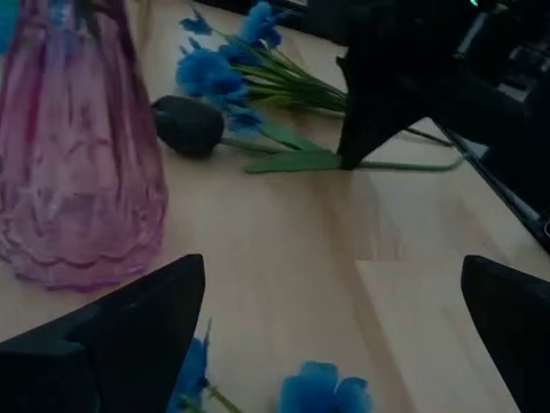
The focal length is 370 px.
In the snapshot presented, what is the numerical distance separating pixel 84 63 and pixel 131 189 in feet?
0.148

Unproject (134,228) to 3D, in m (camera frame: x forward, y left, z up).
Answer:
(0.152, 0.055, -0.009)

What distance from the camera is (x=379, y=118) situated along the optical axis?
244mm

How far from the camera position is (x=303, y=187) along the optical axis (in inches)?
10.40

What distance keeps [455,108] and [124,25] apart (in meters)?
0.156

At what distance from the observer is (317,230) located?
0.772 feet

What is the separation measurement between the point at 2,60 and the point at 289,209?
225 mm

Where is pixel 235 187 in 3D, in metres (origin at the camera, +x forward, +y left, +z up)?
(0.243, 0.025, 0.012)

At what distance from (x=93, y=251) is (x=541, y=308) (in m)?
0.145

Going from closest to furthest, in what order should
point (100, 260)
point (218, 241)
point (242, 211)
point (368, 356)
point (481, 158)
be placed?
point (100, 260), point (368, 356), point (218, 241), point (242, 211), point (481, 158)

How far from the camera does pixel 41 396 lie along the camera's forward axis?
5.1cm

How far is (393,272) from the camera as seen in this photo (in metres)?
0.227

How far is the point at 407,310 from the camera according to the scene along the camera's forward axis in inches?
8.14

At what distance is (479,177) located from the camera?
36.6cm

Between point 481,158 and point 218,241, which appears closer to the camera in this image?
point 218,241

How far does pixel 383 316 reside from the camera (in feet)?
0.654

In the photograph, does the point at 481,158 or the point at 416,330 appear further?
the point at 481,158

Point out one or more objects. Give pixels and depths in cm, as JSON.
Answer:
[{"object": "pink vase", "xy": [69, 172], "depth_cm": 13.2}, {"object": "dark tulip bud", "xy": [189, 124], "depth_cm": 23.6}]
